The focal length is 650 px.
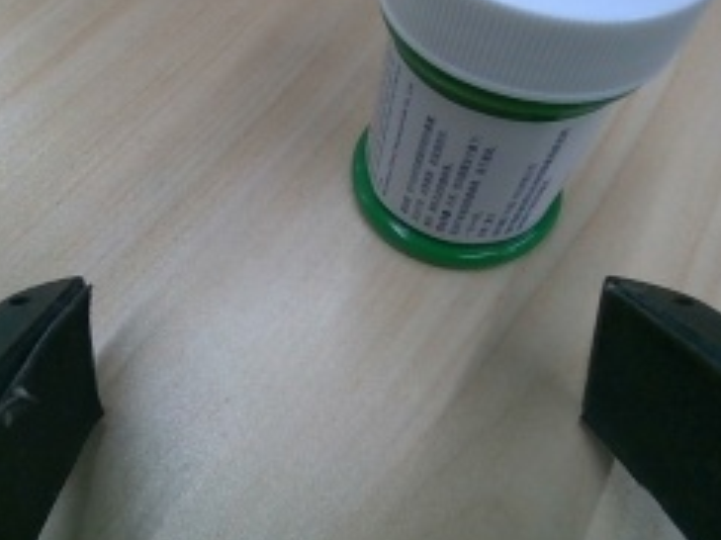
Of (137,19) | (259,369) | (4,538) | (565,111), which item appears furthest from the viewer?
(137,19)

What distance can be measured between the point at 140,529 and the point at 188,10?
0.371ft

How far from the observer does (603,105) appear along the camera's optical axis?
88 millimetres

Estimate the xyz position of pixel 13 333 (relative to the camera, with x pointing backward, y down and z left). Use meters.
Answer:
(-0.068, 0.007, 0.039)

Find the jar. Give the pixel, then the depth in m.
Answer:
(517,81), 0.080 m

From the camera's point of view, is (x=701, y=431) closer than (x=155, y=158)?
Yes

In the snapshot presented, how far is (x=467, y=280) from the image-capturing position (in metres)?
0.12

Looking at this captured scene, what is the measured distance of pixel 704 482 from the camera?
0.08 meters

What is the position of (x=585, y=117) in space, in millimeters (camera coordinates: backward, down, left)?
(-90, -20, -29)

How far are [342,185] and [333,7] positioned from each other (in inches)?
2.03

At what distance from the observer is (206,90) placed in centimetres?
13.5

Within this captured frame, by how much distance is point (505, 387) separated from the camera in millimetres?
112

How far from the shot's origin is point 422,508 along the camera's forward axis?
100mm

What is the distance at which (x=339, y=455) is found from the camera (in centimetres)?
10.2

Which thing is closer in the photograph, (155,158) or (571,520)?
(571,520)

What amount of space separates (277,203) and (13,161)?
5.3 centimetres

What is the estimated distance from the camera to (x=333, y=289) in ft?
0.38

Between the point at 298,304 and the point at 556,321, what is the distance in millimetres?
46
